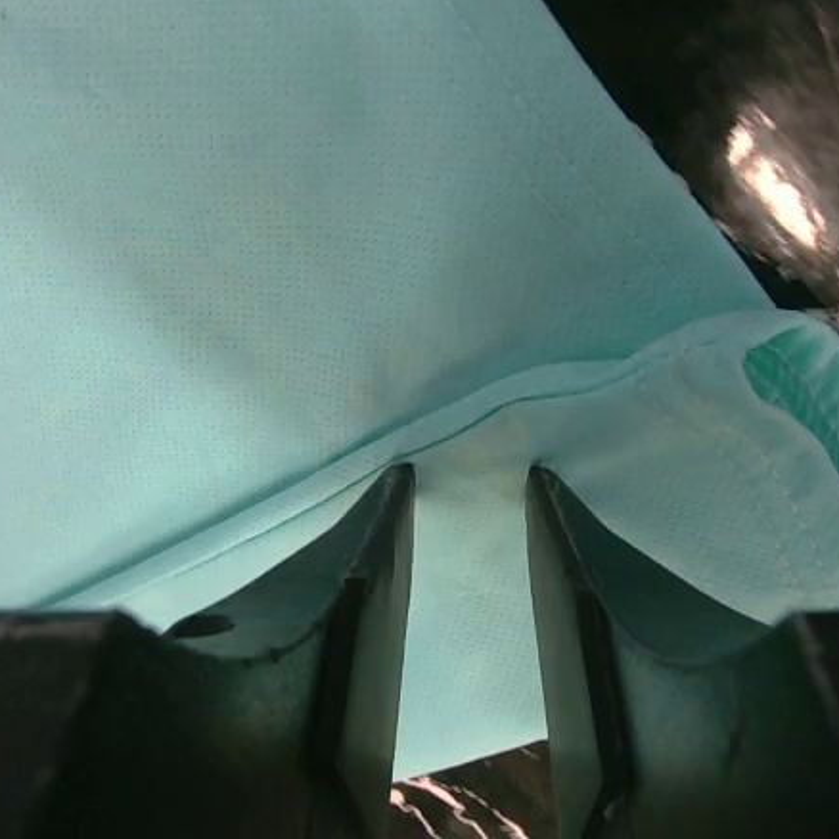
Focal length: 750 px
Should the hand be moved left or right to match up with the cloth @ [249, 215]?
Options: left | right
left
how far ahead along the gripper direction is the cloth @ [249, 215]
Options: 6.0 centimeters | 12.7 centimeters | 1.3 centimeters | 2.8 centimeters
2.8 centimeters
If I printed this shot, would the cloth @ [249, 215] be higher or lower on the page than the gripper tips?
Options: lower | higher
higher
